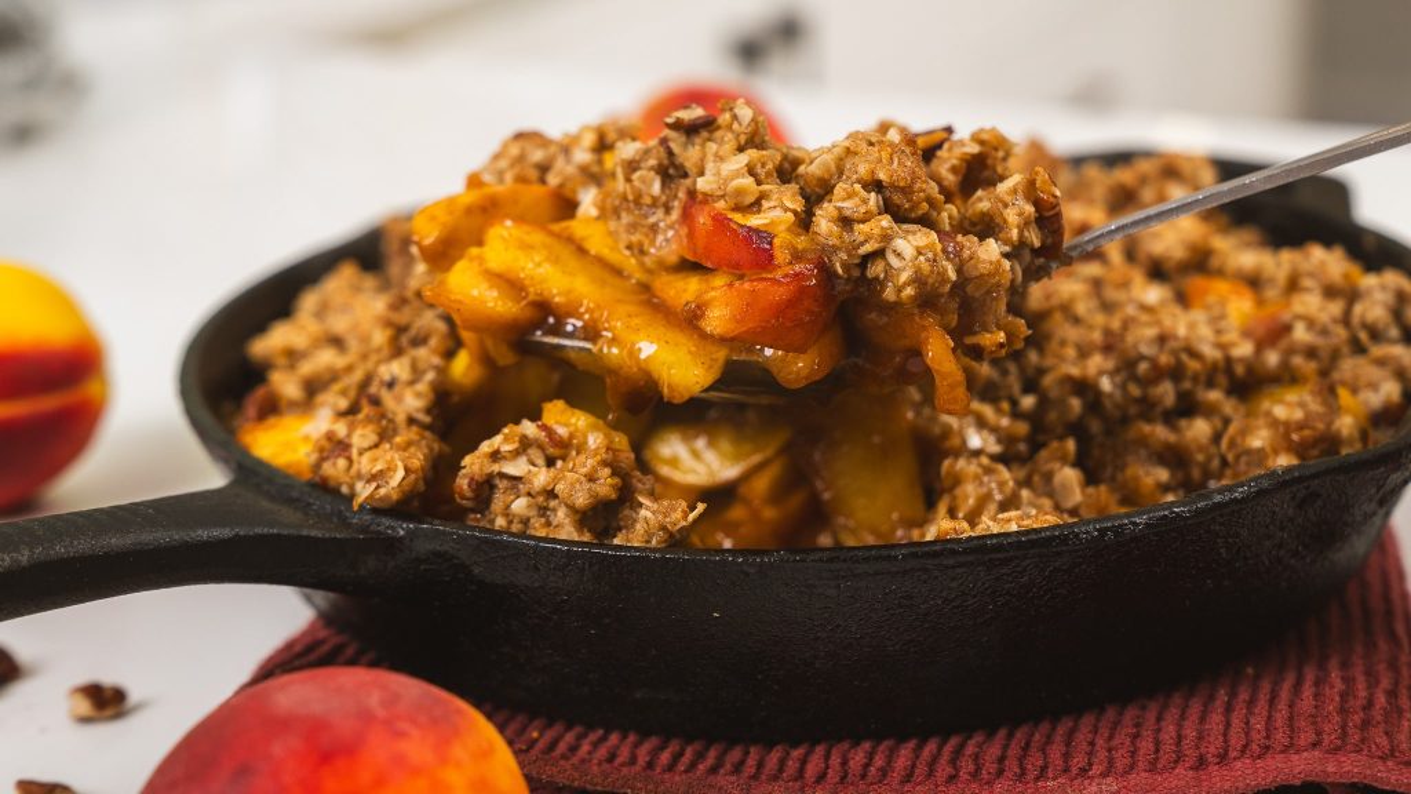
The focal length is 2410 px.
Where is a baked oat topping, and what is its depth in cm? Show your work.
Pixel: (567, 484)
Endpoints: (462, 461), (699, 512)
Size in pixels = √((699 − 462)² + (512 − 461)²) = 242 px
Physical size ≈ 4.8 cm
Depth = focal length × physical size ÷ size in pixels = 2410 × 4.8 ÷ 242 = 47.8 cm
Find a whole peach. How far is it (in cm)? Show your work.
Pixel: (341, 740)
Endpoints: (163, 760), (505, 740)
Size in pixels = √((505 − 163)² + (760 − 740)²) = 343 px
Physical size ≈ 6.1 cm
Depth = focal length × physical size ÷ size in pixels = 2410 × 6.1 ÷ 343 = 42.9 cm
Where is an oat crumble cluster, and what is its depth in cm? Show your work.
Pixel: (827, 203)
Endpoints: (502, 148), (1060, 248)
Size in pixels = √((1060 − 502)² + (248 − 148)²) = 567 px
Physical size ≈ 11.2 cm
Depth = focal length × physical size ÷ size in pixels = 2410 × 11.2 ÷ 567 = 47.6 cm
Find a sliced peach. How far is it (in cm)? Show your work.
Pixel: (605, 308)
Endpoints: (489, 232), (713, 382)
Size in pixels = √((713 − 489)² + (382 − 232)²) = 270 px
Physical size ≈ 5.3 cm
Depth = focal length × physical size ÷ size in pixels = 2410 × 5.3 ÷ 270 = 47.3 cm
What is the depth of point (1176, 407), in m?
0.538
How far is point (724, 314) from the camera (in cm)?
45.5
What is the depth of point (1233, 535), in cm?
46.9
